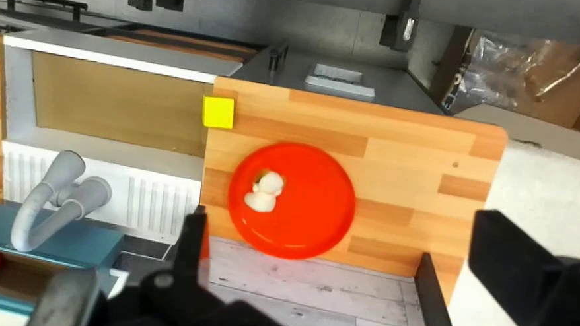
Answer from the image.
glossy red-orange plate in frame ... true
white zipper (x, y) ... white zipper not visible
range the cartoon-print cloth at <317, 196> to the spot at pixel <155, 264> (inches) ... not found
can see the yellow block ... true
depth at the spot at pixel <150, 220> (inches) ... 31.0
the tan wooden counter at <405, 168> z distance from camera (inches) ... 26.7
